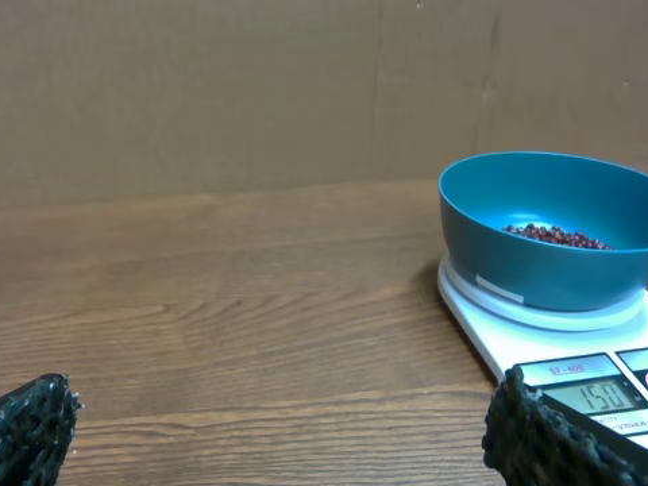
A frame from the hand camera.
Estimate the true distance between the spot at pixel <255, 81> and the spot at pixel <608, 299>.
43.6 cm
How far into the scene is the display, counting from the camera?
28.1 cm
